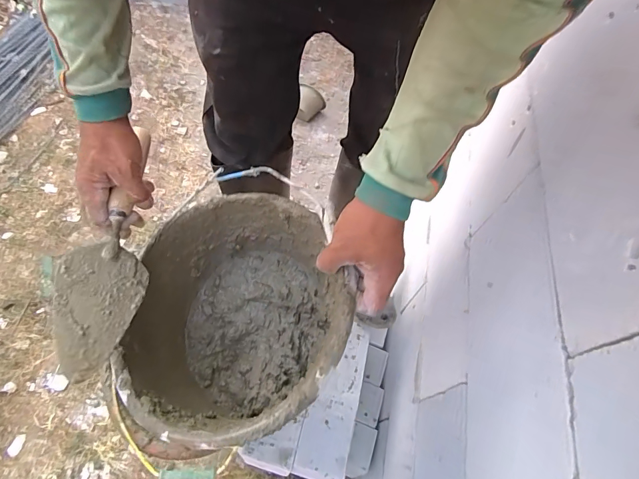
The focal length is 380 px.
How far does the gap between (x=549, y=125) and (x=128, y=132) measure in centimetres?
52.3

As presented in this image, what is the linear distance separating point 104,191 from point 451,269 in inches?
23.88

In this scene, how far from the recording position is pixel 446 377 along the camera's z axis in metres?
0.63

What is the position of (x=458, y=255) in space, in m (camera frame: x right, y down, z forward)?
(0.254, 0.029, 0.725)

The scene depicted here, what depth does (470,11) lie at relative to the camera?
29.1 cm

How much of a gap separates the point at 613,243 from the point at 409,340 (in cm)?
59.2

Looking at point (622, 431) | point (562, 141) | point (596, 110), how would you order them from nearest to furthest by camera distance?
point (622, 431)
point (596, 110)
point (562, 141)

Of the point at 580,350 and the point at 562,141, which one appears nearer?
the point at 580,350

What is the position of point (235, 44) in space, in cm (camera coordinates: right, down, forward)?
(-10.8, -24.9, 47.3)

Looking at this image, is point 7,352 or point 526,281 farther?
point 7,352

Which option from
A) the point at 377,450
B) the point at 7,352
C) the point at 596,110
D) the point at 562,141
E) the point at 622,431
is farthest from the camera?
the point at 7,352

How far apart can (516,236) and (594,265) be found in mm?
160

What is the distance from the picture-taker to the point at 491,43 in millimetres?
290

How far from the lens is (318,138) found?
2.52 m

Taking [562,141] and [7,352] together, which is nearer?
[562,141]

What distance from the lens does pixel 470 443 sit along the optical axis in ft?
1.67

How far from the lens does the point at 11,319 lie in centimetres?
157.6

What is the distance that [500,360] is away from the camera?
0.50m

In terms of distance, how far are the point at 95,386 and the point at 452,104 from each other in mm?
1741

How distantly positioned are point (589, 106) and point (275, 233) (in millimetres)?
399

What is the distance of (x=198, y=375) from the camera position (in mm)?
521

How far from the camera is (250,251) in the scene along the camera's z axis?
0.58m

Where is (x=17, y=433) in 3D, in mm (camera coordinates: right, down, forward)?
(-1167, 750, 1354)
